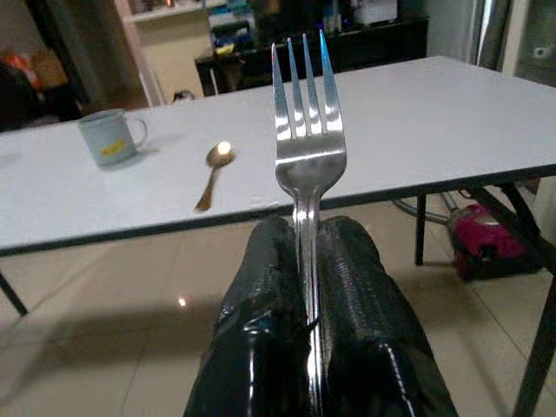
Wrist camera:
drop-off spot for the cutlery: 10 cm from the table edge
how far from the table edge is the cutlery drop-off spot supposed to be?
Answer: it's supposed to be 10 cm from the table edge.
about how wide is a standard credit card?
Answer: a standard credit card is about 8.56 cm wide along its long side.
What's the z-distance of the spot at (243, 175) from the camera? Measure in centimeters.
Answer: 51.1
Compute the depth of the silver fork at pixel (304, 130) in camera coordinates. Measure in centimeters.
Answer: 12.8
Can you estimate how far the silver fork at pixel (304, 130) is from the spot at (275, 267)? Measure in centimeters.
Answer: 7.0
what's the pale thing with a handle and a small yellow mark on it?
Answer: a mug
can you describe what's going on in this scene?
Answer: a black gripper is holding a fork upright in front of a white table with a mug and a spoon on it. there's a shiny tiled floor below, a pink and black machine under the right side of the table, and a cluttered room in the background.
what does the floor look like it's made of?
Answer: it looks like shiny, light-colored tiles.
